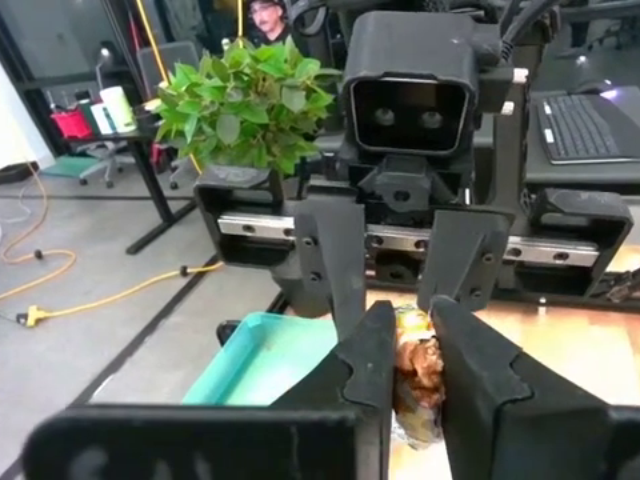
Q1. Estimate the camera's range to pixel column 618, row 394.
A1. That's 0.49m.

Q2. the camera and pixel column 216, row 162 more than 1.3m apart? Reply YES or NO.
A2. NO

Q3. farther from camera: pixel column 254, row 78 than pixel column 574, row 79? Reply YES or NO.
A3. NO

Q4. Determine whether pixel column 210, row 304 is positioned farther from the camera than pixel column 0, row 50. Reply YES or NO.
A4. NO

